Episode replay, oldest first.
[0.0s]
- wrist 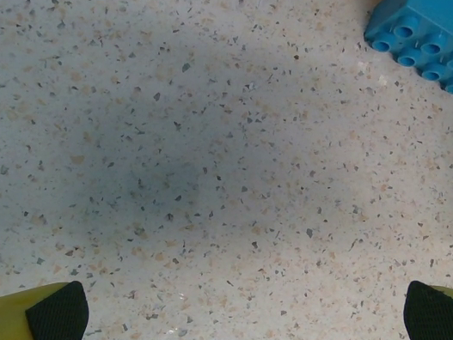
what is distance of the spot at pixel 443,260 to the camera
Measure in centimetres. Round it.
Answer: 17 cm
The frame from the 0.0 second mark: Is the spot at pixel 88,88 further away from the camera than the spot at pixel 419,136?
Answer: nope
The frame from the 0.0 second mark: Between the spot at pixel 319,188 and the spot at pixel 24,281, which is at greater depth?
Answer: the spot at pixel 319,188
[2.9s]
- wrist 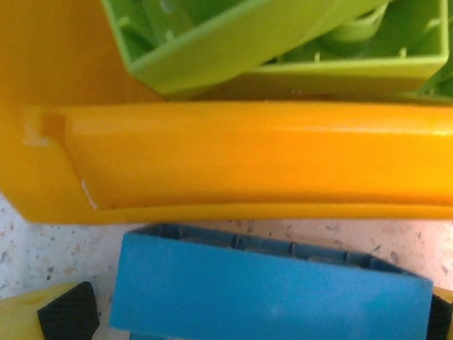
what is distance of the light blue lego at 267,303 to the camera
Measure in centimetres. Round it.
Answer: 6 cm
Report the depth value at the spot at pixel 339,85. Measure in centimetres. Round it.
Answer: 8 cm
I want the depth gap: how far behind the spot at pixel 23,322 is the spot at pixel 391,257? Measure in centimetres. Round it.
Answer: 3 cm
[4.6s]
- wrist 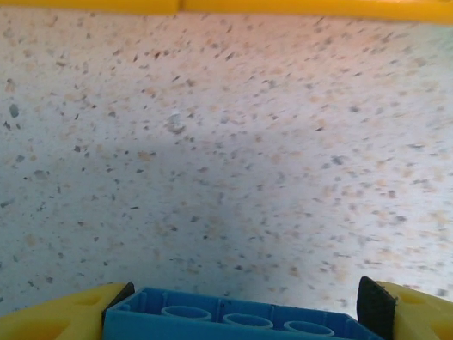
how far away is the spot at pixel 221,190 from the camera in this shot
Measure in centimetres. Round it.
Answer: 14 cm
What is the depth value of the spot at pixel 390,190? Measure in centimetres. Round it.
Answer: 15 cm
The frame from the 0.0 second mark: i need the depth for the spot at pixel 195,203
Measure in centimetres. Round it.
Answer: 15 cm
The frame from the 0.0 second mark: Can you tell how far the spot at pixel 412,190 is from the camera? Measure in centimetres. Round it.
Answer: 17 cm
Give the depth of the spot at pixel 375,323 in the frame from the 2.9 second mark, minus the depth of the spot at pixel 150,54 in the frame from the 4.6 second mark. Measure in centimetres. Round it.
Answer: -8 cm
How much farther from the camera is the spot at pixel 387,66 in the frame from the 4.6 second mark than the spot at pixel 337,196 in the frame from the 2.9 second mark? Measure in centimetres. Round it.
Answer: 10 cm
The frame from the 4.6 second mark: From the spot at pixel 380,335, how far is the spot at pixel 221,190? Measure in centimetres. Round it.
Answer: 8 cm
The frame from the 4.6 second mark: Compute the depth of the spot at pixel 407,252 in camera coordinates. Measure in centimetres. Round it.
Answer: 14 cm
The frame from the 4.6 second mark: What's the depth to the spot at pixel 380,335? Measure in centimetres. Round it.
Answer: 8 cm
